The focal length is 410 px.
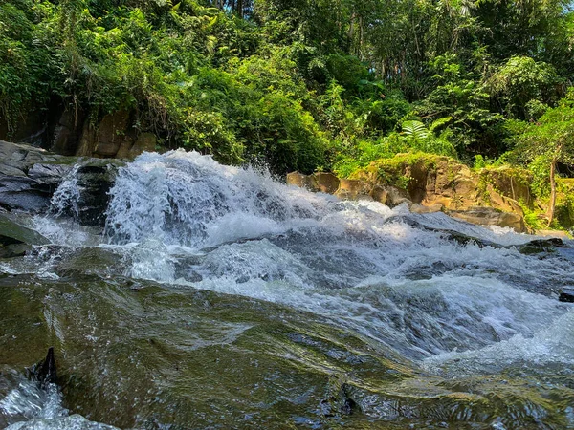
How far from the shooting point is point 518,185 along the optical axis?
13.7 m

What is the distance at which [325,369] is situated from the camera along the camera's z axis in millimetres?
2078

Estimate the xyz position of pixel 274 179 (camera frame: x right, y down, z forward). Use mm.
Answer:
(-421, -1171, 13477)

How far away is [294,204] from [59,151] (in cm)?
555

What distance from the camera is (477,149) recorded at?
65.9ft

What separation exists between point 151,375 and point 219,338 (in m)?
0.58

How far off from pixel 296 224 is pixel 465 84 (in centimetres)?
1625

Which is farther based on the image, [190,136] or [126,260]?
[190,136]

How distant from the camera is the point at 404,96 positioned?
2412 centimetres

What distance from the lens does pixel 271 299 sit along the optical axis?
371cm

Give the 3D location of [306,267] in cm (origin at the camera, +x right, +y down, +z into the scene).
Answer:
(26, 68, 537)

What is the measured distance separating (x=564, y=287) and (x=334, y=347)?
4.23m

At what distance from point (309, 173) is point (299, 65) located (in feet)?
24.0

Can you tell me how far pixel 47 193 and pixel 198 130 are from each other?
5213 millimetres

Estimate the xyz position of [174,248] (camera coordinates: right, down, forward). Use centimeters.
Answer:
(-164, 50, 603)

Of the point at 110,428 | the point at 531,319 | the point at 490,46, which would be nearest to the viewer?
the point at 110,428

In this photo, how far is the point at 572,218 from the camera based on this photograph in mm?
13914

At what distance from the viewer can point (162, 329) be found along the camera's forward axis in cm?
251

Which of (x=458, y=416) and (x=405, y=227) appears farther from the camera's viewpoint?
(x=405, y=227)

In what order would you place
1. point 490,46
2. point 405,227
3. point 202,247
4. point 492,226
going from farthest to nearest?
point 490,46 → point 492,226 → point 405,227 → point 202,247

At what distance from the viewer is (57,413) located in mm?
1712

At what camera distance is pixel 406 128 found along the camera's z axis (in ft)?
56.5

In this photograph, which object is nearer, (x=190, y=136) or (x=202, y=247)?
(x=202, y=247)
